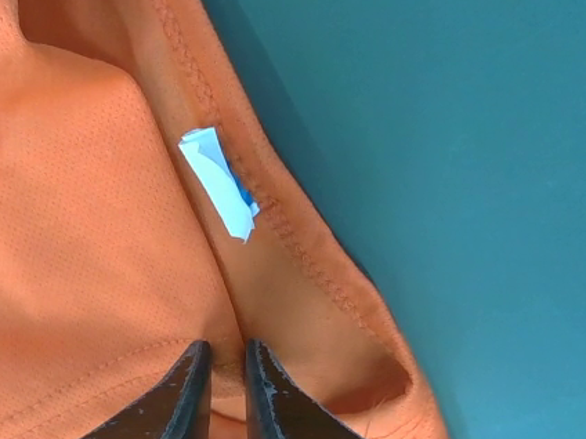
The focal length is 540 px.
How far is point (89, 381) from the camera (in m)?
0.156
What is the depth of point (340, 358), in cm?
14.7
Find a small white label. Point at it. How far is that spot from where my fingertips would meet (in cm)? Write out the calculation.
Where the fingertips would meet: at (226, 350), depth ≈ 14.9 cm
Small white label: at (217, 182), depth ≈ 12.3 cm
Forward = object depth − fingertip depth = 12.3 − 14.9 = -2.6 cm
Right of the fingertips ≈ -0.1 cm
Down from the fingertips ≈ -4.1 cm
Total distance = √(forward² + right² + down²) = √((-2.6)² + (-0.1)² + (-4.1)²) = 4.9 cm
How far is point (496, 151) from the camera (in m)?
0.118
